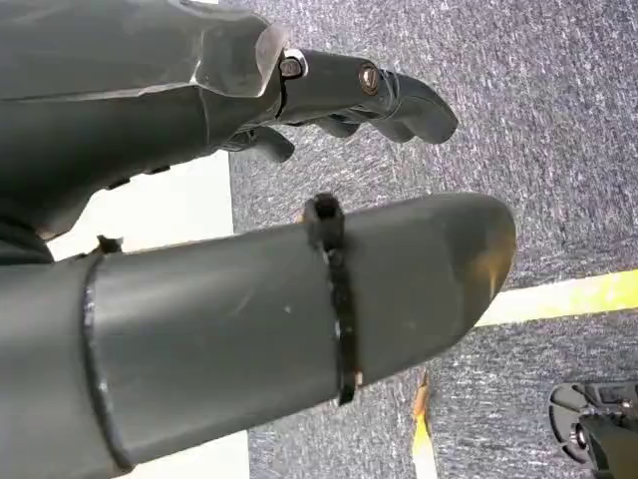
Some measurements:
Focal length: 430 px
true distance the point at <590, 384> to the point at <627, 246> (centimetres)	16
the point at <540, 332> depth (centimetres)	53
3D dist the point at <420, 33> to the point at <340, 182> (centimetres)	29
